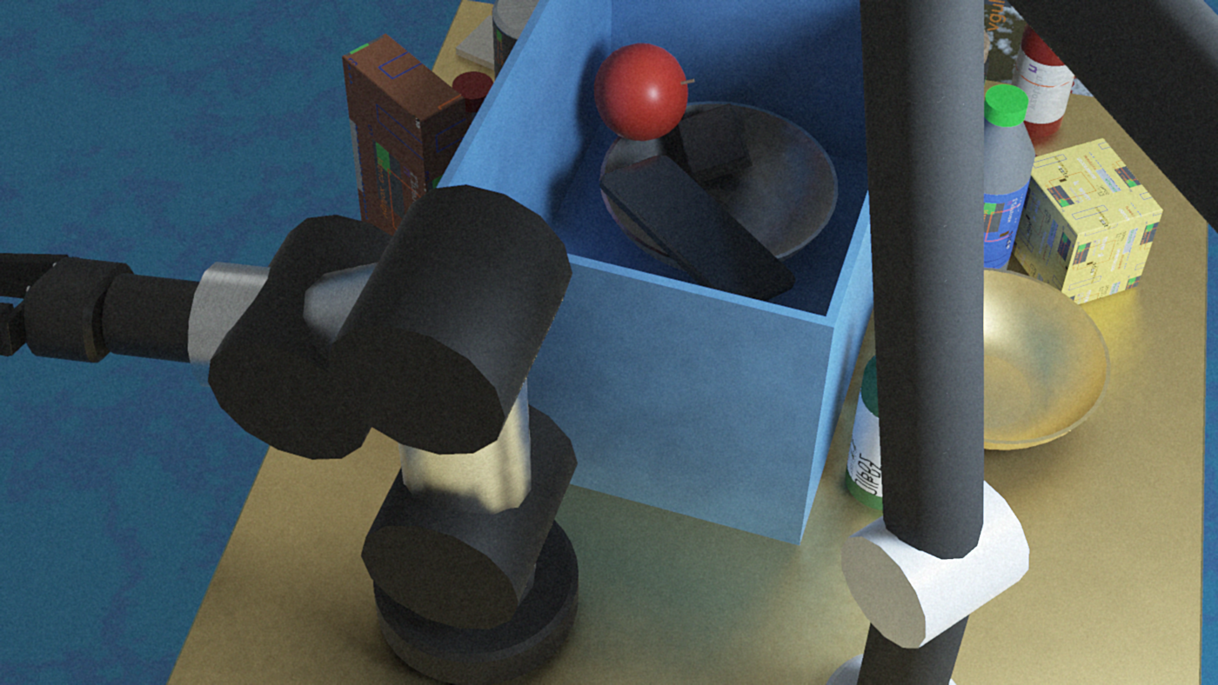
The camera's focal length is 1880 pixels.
Prompt: How far is the box at <1085, 222> from me, looking through this camera? Use feet. A rough figure will do. Just the number.
Response: 4

Prompt: Now determine: the phone at <696, 229> or the spot at pixel <1095, 111>, which is farther from the camera?
Response: spot at pixel <1095, 111>

Prompt: I'd like the distance from the camera to the spot at pixel <10, 256>. Use feet. A rough figure will do. Just the number.
Response: 4

Prompt: How much is the distance from the phone at <696, 229> to the box at <1085, 222>? Use feet. A rough figure will do. Just the number.
Response: 1

